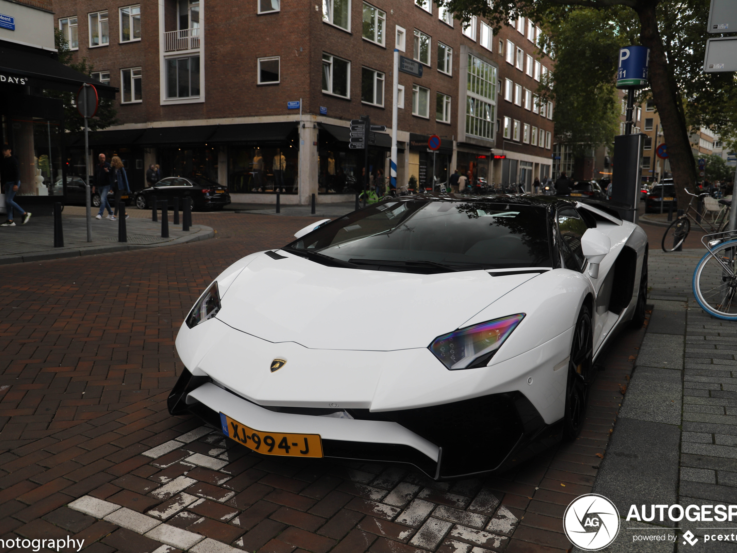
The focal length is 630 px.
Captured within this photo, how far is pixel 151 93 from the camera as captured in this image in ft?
107

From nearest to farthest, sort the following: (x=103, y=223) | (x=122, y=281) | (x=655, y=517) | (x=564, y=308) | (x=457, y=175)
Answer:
(x=655, y=517) < (x=564, y=308) < (x=122, y=281) < (x=103, y=223) < (x=457, y=175)

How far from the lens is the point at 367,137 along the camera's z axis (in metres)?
18.4

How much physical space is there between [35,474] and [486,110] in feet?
153

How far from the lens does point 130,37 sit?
3322cm

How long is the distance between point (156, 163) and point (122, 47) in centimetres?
675

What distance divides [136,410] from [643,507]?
264 centimetres

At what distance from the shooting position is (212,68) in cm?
3068

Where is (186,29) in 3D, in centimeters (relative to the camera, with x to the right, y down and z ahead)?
(-910, -1238, 3147)

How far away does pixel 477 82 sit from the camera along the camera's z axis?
4386 centimetres

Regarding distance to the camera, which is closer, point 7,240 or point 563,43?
point 7,240

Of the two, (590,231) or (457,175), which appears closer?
(590,231)

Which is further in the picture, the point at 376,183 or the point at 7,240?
the point at 376,183

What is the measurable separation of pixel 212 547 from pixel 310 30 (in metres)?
28.2

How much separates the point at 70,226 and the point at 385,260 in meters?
12.7

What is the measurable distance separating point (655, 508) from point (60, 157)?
703 inches

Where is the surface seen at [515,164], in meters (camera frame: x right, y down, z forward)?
(12.43, -9.44, 53.54)

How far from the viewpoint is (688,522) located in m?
2.43

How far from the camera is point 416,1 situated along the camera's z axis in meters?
24.3

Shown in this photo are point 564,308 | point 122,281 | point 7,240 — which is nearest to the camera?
point 564,308

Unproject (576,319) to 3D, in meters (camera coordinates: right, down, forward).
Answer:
(1.02, 0.21, 3.12)

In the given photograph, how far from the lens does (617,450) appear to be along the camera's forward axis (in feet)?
10.1

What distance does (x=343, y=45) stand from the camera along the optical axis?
99.0 ft
